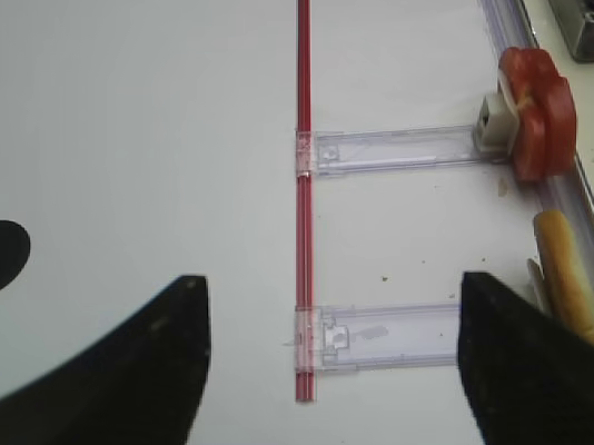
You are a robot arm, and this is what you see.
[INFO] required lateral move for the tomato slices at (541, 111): right
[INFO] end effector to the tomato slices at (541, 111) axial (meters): 0.182
